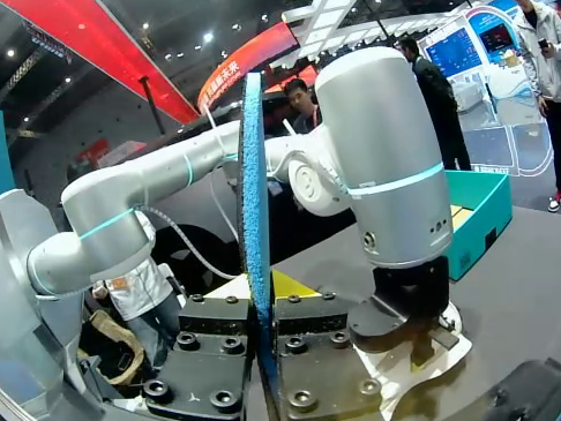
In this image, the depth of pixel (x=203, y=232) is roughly 265.4 centimeters.
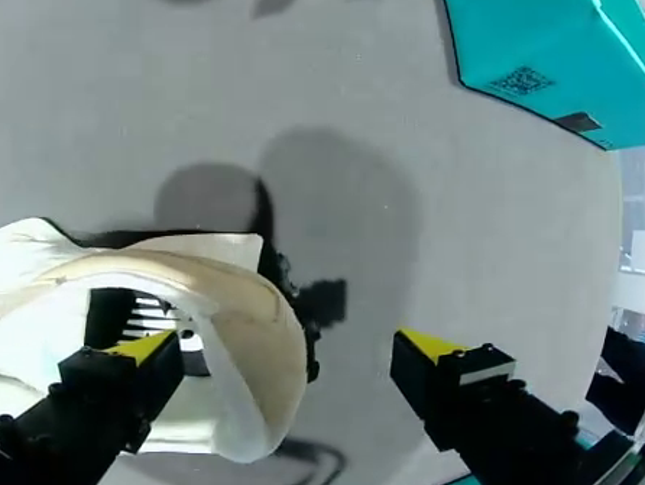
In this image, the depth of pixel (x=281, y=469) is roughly 19.9 centimeters.
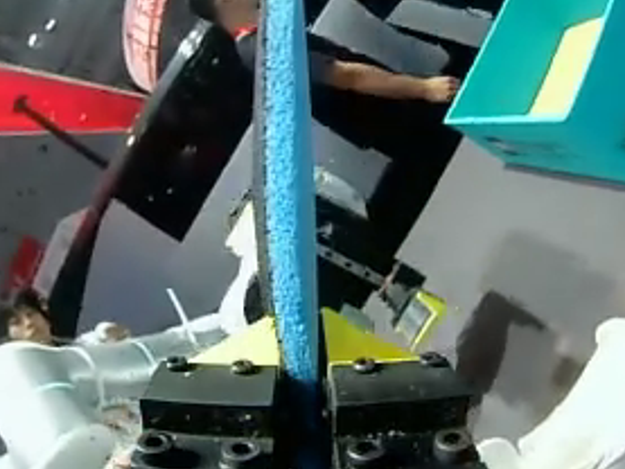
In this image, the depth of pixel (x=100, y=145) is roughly 579.2 centimeters.
